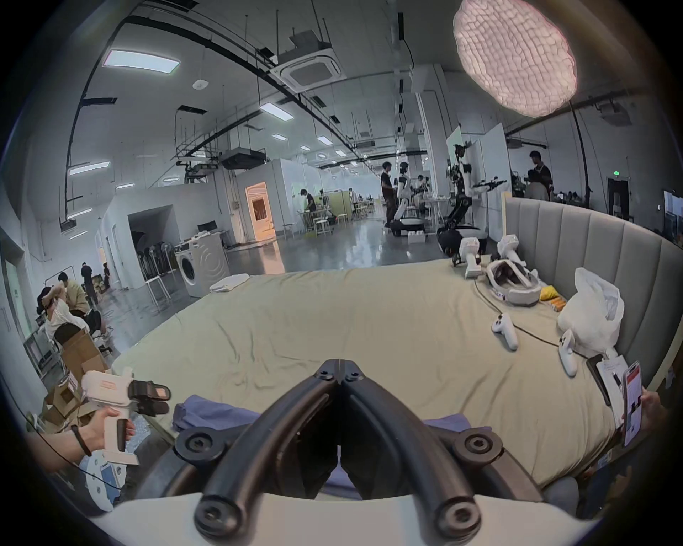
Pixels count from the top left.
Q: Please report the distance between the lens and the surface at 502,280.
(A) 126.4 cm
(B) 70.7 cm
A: B
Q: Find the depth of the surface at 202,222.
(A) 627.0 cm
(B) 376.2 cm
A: A
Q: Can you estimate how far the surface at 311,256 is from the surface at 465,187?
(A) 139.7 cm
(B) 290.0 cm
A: B
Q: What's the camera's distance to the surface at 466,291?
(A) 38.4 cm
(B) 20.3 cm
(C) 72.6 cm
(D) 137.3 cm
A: C
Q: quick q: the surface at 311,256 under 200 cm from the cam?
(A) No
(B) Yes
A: A
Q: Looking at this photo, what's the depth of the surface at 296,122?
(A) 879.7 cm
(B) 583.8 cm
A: B
